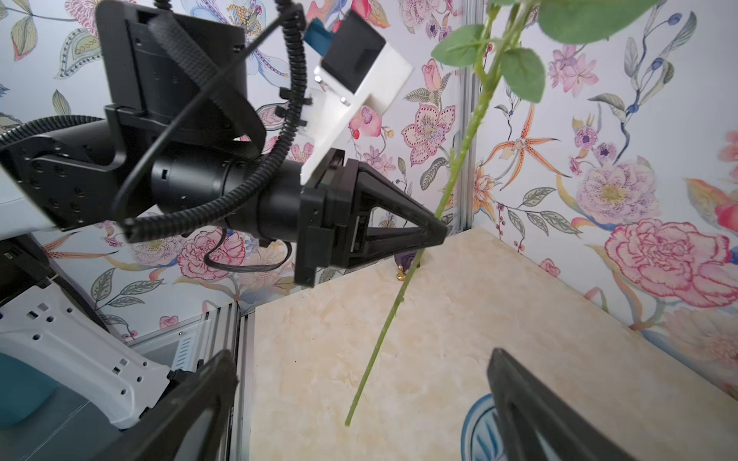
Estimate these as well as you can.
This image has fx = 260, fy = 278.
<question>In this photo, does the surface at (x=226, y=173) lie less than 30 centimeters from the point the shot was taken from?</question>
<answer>Yes</answer>
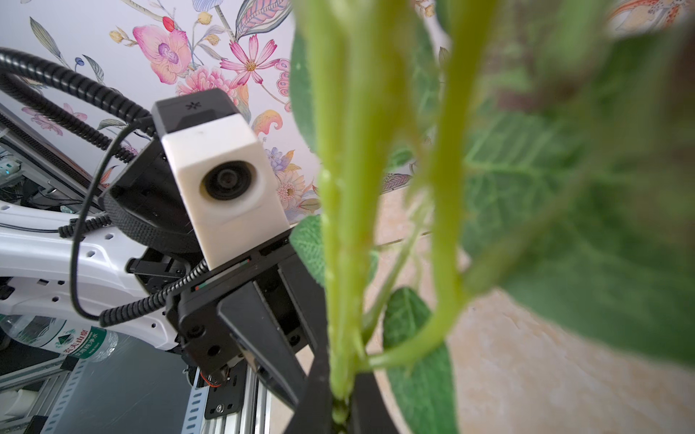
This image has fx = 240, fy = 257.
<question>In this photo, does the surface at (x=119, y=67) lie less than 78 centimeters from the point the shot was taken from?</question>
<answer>Yes</answer>
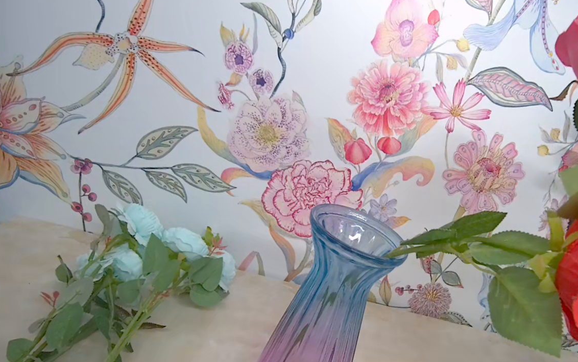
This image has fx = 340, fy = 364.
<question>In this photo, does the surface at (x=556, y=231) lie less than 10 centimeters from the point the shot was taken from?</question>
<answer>No</answer>
